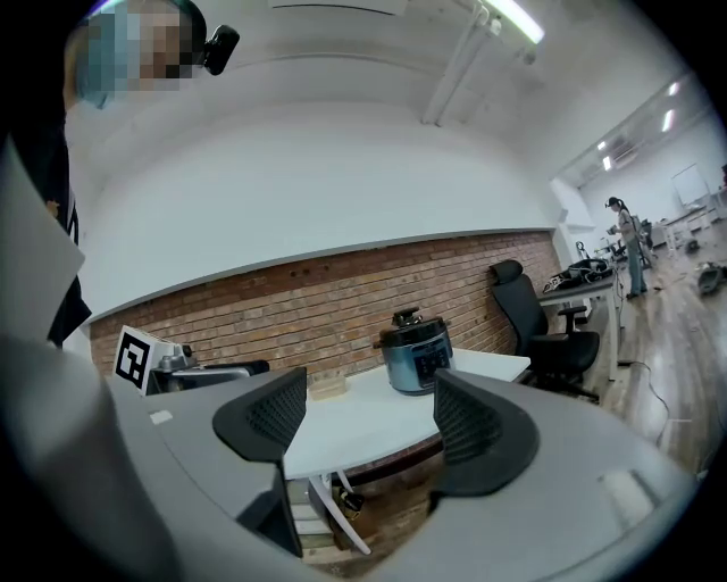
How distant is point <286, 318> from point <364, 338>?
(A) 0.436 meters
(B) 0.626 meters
A

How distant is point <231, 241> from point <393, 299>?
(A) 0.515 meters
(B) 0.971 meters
B

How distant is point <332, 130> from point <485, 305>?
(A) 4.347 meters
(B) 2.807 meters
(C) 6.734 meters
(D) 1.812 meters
D

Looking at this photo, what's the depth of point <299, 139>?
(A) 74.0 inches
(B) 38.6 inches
B

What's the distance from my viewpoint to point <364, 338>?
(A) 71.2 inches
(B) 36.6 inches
B

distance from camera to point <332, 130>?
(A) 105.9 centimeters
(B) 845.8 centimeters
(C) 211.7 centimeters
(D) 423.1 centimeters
A

